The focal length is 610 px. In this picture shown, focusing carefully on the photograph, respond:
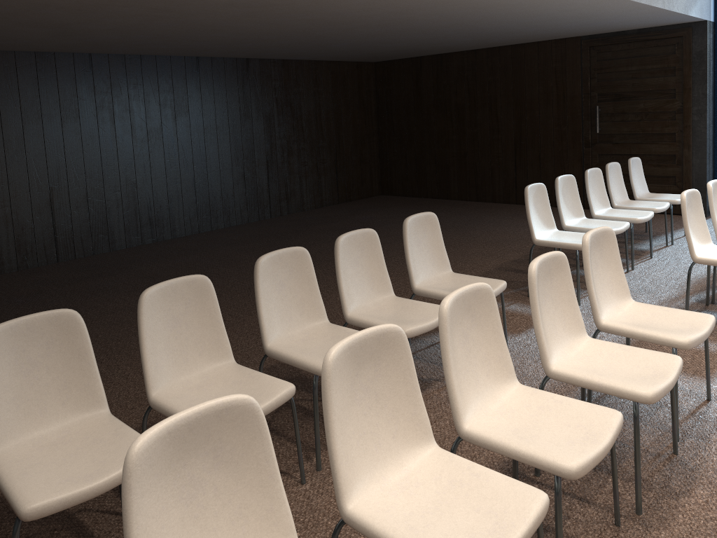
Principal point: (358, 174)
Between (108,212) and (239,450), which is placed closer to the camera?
(239,450)

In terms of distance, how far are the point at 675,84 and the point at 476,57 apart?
2.98m

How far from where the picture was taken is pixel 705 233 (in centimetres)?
445

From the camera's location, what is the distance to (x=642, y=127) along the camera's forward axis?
8.21 meters

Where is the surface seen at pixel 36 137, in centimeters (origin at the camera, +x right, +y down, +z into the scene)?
(-369, -42, 704)

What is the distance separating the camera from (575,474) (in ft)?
6.13

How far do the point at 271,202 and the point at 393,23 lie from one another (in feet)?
13.7

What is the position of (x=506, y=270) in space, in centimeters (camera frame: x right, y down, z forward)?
(141, 92, 586)

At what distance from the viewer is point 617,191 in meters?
6.55

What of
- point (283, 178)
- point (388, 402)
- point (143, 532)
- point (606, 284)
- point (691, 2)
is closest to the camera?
point (143, 532)

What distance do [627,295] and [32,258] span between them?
6.40 m

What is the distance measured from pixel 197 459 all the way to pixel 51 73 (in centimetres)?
676

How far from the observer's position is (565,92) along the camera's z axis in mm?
8844

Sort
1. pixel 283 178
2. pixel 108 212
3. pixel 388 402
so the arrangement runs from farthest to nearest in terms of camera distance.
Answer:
pixel 283 178
pixel 108 212
pixel 388 402

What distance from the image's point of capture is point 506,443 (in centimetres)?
202

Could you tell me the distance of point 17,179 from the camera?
6.91 metres

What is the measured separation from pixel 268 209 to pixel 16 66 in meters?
4.01

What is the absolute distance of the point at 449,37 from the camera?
7886mm

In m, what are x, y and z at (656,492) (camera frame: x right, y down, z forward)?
(1.19, 1.28, 2.46)

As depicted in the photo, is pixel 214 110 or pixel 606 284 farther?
pixel 214 110

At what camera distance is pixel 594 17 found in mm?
6687

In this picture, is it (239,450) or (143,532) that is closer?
(143,532)

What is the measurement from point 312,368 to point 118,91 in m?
6.04
